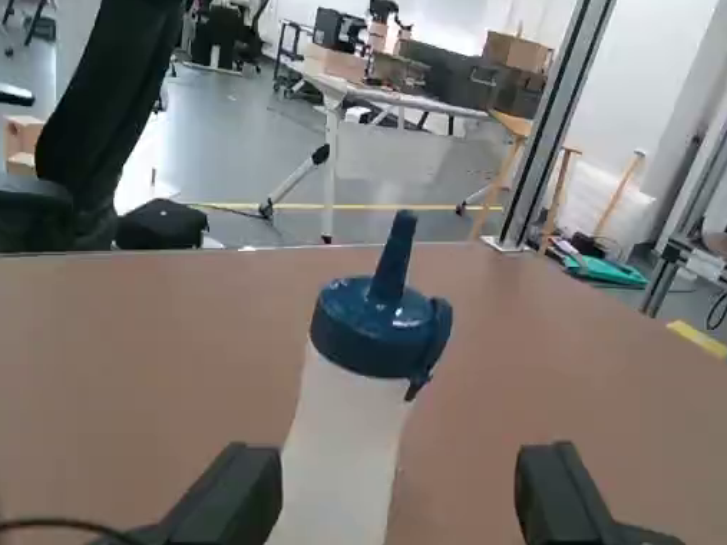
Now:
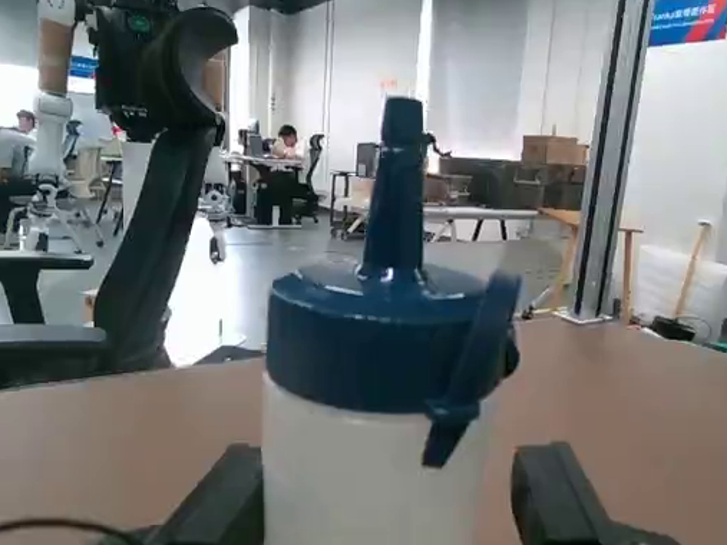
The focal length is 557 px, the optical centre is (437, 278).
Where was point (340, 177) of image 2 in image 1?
[290, 28]
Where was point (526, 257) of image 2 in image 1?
[469, 156]
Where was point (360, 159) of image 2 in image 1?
[319, 26]
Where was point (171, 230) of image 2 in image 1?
[138, 97]
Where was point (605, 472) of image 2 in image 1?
[496, 381]
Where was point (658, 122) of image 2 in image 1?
[622, 42]
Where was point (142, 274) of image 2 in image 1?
[103, 134]
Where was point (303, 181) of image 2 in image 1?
[248, 23]
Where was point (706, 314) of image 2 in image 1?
[621, 237]
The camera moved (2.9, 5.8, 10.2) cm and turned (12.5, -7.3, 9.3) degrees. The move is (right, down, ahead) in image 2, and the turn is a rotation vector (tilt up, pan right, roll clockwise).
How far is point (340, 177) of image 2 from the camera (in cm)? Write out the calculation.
Same point in image 1: (290, 28)
Lens distortion: small
Without the rotation = (290, 28) rotated by (-12.5, 7.3, -9.3) degrees = (345, 186)
Parallax in y = 186 - 177 = 9 px, too small to triangulate
Depth ≈ 626.5 cm
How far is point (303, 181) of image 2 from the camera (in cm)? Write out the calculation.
Same point in image 1: (248, 23)
Lens distortion: small
Without the rotation = (248, 23) rotated by (-12.5, 7.3, -9.3) degrees = (308, 189)
Parallax in y = 189 - 181 = 8 px, too small to triangulate
Depth ≈ 615.0 cm
